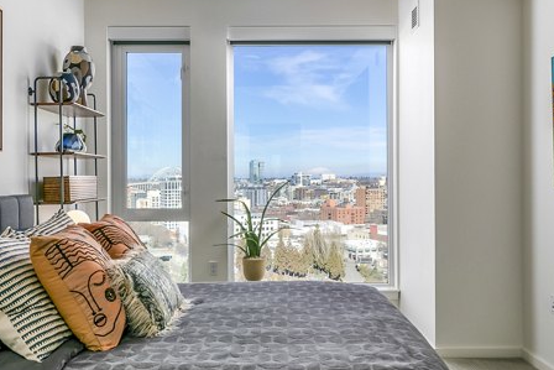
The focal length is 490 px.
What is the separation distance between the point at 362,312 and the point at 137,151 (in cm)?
266

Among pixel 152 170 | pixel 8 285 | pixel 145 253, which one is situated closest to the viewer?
pixel 8 285

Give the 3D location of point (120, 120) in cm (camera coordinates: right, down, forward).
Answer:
(-131, -54, 414)

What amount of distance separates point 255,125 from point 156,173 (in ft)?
3.03

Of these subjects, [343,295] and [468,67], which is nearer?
[343,295]

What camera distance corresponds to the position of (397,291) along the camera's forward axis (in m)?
4.00

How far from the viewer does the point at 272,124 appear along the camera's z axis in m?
4.21

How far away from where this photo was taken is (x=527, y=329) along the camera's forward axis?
10.3 feet

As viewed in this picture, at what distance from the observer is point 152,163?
4.15 metres

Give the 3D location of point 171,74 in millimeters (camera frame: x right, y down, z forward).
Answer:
(-892, -930, 4154)

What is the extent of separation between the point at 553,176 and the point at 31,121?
315 cm

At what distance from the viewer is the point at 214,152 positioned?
13.0ft

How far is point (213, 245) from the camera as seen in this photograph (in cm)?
400

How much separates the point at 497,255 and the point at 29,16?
10.9 ft

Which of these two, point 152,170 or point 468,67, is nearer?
point 468,67

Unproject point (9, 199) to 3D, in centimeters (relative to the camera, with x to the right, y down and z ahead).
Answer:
(-141, 8, 263)

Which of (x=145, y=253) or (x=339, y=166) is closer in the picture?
(x=145, y=253)

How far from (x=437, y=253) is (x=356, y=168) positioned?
47.9 inches

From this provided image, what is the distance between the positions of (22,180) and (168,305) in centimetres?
153

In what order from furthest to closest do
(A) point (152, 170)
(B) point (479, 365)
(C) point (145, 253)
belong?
(A) point (152, 170) > (B) point (479, 365) > (C) point (145, 253)

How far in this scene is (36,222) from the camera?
313cm

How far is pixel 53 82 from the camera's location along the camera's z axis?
3.16 meters

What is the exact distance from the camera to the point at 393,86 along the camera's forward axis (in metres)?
4.10
